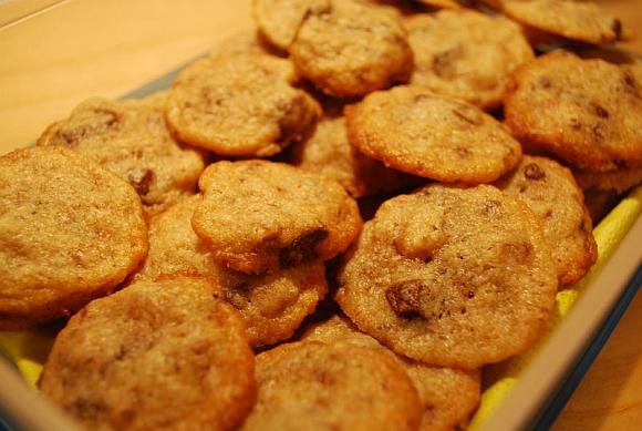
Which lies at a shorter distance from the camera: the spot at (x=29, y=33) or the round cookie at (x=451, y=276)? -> the round cookie at (x=451, y=276)
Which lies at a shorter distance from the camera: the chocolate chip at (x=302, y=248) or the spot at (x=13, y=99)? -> the chocolate chip at (x=302, y=248)
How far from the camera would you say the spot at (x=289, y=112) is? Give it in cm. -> 29.0 cm
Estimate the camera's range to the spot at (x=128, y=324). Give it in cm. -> 23.2 cm
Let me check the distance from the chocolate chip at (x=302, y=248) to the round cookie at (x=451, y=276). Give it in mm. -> 44 mm
